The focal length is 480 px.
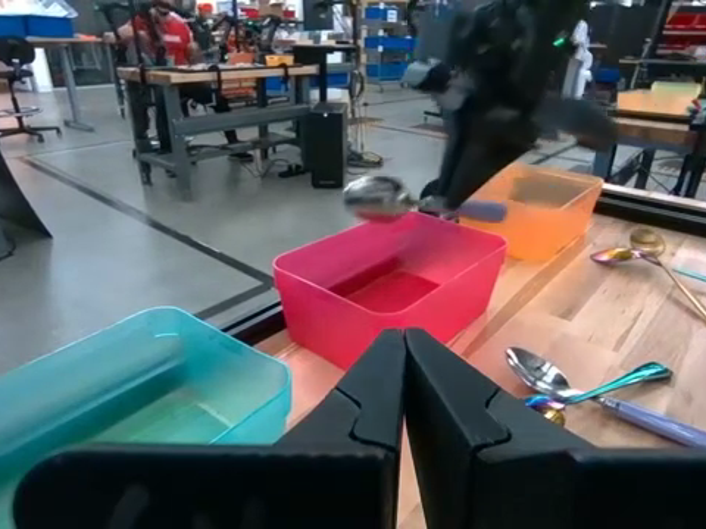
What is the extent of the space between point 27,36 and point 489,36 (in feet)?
14.32

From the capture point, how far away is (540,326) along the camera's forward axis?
0.42 m

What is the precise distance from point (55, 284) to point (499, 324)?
250.7cm

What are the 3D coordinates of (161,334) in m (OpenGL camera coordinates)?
(-0.121, -0.044, -0.302)

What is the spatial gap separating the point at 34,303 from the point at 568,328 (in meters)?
2.43

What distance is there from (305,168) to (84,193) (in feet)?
5.86

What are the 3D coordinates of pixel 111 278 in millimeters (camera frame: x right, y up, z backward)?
(-1226, -71, -2430)

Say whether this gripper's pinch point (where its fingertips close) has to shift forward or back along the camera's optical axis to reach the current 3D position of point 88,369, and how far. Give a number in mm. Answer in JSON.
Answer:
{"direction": "forward", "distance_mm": 176}

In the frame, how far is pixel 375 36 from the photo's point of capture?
19.655 feet

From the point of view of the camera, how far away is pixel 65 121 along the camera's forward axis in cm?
529.1

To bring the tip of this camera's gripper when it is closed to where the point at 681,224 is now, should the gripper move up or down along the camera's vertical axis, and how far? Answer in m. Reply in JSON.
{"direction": "up", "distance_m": 0.075}

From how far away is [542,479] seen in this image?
43 millimetres

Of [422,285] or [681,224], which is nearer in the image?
[422,285]

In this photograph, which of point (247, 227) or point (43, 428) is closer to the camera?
point (43, 428)

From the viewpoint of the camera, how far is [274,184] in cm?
398.9

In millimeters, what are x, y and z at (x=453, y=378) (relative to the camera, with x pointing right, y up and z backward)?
(16, -19, -77)

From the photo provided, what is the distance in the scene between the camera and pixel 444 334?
0.38 meters

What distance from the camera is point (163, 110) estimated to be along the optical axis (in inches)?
139.22

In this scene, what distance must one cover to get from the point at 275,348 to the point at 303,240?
2560mm

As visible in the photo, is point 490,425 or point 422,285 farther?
point 422,285

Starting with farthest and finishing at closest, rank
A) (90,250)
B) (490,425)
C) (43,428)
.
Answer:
(90,250)
(43,428)
(490,425)

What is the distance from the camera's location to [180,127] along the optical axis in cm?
342.7

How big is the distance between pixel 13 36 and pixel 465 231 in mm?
4267

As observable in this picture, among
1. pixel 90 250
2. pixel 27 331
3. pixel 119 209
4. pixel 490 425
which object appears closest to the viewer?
pixel 490 425

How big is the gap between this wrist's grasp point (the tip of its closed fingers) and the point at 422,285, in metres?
0.38

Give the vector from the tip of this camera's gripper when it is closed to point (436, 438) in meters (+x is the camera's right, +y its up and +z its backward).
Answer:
(0.001, -0.008, 0.034)

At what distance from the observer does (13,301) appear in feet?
7.23
